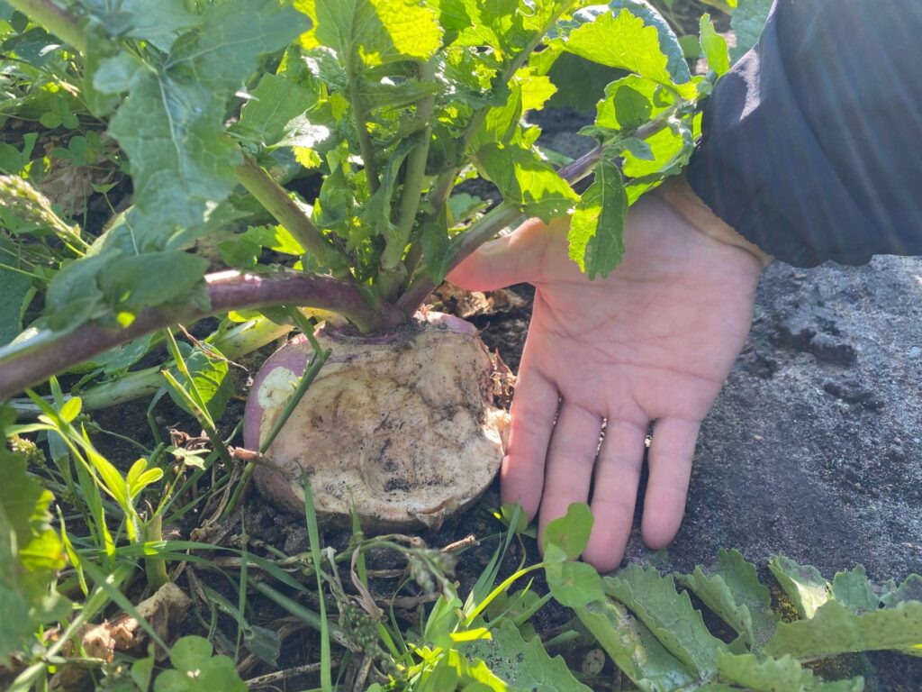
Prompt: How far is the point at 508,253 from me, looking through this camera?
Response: 564 millimeters

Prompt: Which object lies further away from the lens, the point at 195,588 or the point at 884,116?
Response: the point at 884,116

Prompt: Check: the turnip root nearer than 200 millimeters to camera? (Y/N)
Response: N

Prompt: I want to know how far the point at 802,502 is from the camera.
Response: 536 millimeters

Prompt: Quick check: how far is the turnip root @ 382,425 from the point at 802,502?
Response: 211 millimeters

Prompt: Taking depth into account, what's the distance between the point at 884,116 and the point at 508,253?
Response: 204 millimeters

